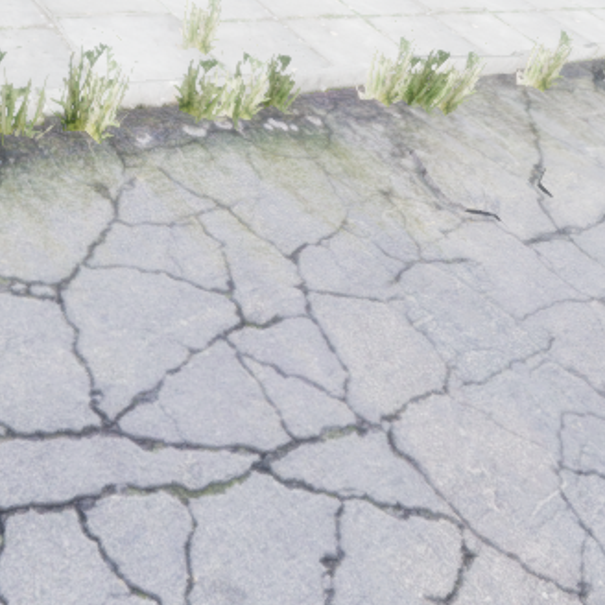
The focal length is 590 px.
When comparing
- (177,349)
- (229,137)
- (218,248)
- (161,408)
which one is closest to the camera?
(161,408)

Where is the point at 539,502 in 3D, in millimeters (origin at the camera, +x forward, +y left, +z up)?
(2608, -949, -830)

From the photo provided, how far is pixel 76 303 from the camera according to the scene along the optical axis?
7.94ft

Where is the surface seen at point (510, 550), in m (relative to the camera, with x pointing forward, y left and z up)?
(2.40, -0.77, -0.95)

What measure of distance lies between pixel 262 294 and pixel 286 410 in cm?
65

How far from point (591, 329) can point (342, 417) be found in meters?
1.78

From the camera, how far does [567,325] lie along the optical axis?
3520 mm

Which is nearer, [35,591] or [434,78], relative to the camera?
[35,591]

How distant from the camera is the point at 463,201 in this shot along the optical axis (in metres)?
3.97

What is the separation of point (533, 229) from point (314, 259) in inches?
67.1

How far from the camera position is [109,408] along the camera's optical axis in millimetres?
2151

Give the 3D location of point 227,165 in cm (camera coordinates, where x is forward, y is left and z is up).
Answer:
(347, 46, 81)

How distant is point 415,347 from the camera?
298cm

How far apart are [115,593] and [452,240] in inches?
108

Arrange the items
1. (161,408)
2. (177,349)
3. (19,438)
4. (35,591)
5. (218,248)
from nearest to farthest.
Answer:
1. (35,591)
2. (19,438)
3. (161,408)
4. (177,349)
5. (218,248)

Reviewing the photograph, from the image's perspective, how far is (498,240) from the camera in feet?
12.7

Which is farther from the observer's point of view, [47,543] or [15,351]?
[15,351]

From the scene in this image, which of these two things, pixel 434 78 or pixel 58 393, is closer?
pixel 58 393

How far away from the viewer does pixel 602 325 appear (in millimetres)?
3632

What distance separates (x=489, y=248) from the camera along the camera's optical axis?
12.4ft

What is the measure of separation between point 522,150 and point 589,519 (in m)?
3.06

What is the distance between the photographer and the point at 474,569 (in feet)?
7.50

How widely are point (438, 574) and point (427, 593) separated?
91 millimetres
